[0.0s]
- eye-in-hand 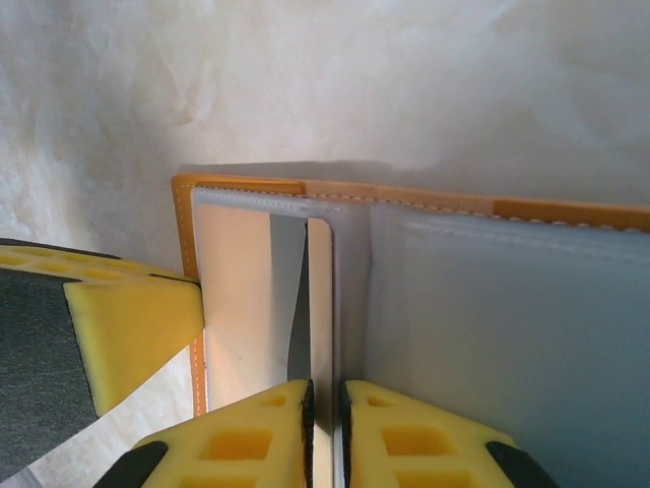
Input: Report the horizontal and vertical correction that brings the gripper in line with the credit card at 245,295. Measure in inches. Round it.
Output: 1 to the left; 1 up
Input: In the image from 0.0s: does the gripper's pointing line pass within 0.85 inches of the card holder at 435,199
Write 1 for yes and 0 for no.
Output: 0
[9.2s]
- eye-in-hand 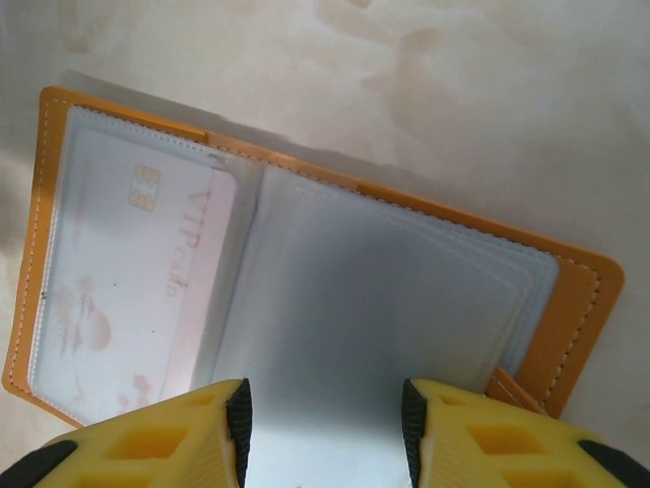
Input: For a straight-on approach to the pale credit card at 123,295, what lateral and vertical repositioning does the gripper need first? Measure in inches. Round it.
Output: 2 to the left; 0 up
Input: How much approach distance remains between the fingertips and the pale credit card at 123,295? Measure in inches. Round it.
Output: 1
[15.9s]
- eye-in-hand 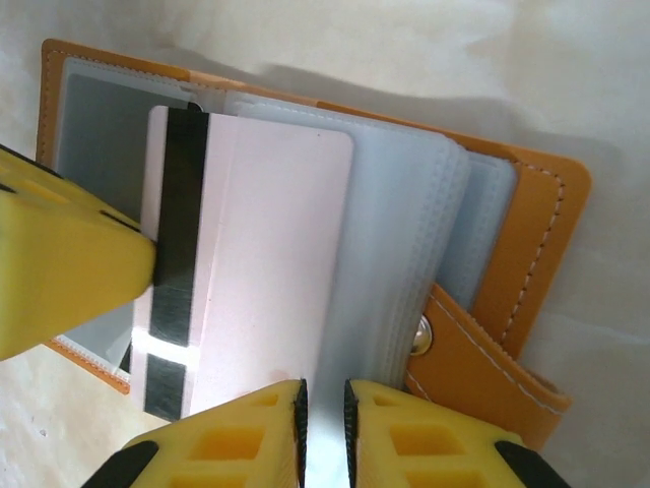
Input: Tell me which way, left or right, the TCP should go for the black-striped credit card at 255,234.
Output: left
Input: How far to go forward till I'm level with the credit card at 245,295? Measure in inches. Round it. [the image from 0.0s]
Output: 1
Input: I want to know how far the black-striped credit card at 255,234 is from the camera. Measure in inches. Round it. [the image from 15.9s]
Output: 4
